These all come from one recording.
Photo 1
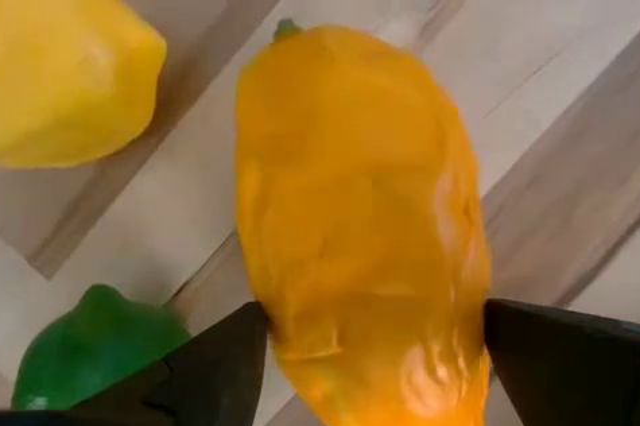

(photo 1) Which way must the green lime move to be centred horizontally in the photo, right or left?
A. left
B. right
B. right
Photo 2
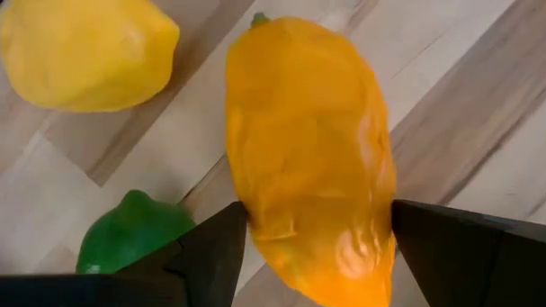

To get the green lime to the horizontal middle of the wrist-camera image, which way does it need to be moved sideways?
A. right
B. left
A. right
